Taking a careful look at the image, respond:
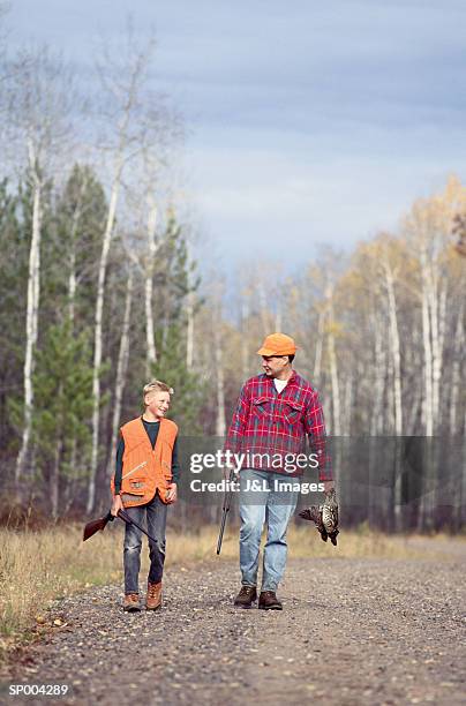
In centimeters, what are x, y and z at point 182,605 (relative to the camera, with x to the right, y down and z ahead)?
(-42, 211, 1848)

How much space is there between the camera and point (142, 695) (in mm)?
11288

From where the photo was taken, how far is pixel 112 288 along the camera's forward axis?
70000 mm

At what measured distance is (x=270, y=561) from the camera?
17.8 metres

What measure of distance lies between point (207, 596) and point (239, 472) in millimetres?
2417

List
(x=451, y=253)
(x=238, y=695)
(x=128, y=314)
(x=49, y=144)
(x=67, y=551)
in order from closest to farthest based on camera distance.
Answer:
(x=238, y=695) → (x=67, y=551) → (x=49, y=144) → (x=128, y=314) → (x=451, y=253)

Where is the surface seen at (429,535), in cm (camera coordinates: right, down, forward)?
(542, 504, 6073)

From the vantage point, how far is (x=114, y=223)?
6284 cm

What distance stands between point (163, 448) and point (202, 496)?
2943 centimetres

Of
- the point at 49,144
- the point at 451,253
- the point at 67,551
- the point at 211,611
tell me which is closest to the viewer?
the point at 211,611

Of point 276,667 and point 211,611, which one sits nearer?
point 276,667

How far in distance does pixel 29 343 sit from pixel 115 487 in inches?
1400

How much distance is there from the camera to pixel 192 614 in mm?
17116

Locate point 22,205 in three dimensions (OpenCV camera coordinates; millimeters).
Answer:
(-5824, -4069, 60959)

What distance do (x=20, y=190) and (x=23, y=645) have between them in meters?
46.4

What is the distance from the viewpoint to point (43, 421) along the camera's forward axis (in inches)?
2112

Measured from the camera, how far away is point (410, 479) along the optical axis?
6852cm

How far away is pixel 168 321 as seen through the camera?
2890 inches

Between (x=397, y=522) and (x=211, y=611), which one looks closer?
(x=211, y=611)

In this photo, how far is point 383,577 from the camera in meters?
27.9

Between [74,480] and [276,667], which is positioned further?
[74,480]

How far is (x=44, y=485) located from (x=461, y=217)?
26049 mm

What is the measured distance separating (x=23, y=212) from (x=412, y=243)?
67.9 feet
